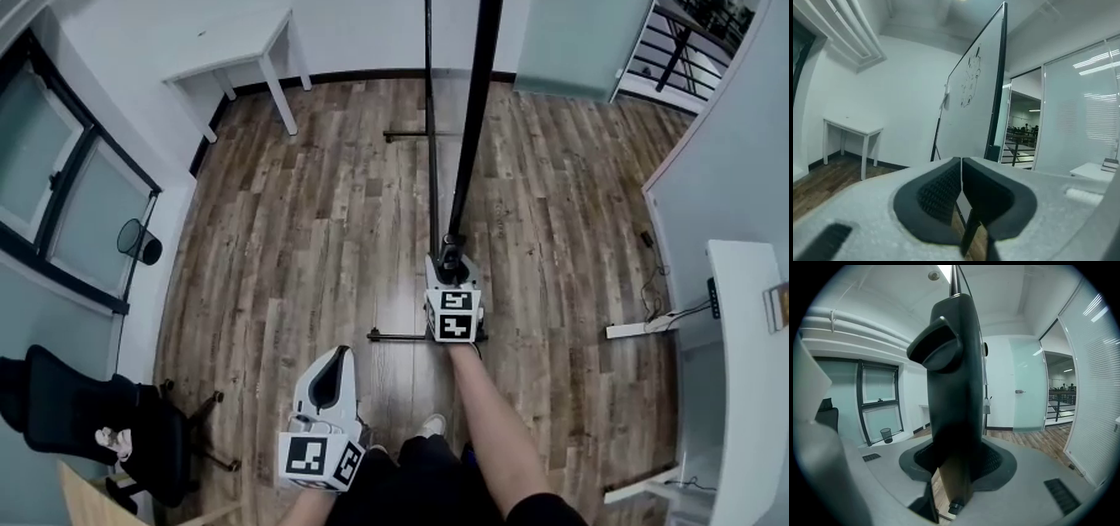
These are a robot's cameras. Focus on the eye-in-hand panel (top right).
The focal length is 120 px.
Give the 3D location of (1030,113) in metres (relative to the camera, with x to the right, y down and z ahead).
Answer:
(2.195, -0.437, 3.115)

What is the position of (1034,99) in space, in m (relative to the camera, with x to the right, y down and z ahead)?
(2.279, -0.795, 2.915)

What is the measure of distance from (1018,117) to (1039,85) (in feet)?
3.847

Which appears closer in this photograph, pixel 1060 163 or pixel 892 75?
pixel 1060 163

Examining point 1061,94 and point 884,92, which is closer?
point 1061,94

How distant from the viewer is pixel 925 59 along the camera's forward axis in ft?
6.397

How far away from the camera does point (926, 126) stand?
216.8cm

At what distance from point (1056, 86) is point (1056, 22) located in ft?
4.324

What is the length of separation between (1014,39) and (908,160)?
12.303 feet

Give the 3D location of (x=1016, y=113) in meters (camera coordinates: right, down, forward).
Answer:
(1.668, -0.428, 2.983)

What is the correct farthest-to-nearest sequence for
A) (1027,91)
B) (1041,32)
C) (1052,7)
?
1. (1027,91)
2. (1041,32)
3. (1052,7)

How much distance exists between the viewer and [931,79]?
6.704ft

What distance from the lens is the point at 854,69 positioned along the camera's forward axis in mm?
1544

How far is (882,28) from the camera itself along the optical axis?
5.370ft

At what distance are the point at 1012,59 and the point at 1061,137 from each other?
6.966 feet

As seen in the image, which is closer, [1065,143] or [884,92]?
[1065,143]

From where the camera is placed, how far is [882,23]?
1.529 metres

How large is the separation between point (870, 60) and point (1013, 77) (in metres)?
3.116

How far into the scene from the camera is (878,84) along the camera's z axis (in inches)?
71.71

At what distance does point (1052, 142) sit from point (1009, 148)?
1.527 metres

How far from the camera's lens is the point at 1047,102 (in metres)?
1.540

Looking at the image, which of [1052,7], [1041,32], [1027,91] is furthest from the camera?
[1027,91]

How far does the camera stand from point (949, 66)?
2.084 m
